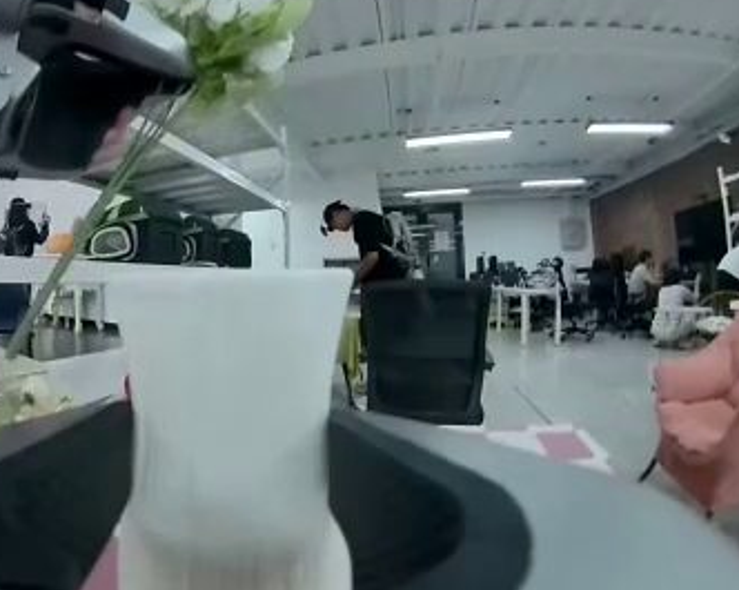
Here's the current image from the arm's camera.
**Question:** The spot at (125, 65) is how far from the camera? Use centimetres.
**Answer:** 12.0 cm

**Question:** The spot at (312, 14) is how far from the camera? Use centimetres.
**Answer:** 198.3 cm

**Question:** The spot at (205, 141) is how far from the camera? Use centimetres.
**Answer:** 173.7 cm

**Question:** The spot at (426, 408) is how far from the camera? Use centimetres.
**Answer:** 143.6 cm

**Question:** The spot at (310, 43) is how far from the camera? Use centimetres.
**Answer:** 232.6 cm

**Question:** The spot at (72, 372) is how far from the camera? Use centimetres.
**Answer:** 84.5 cm

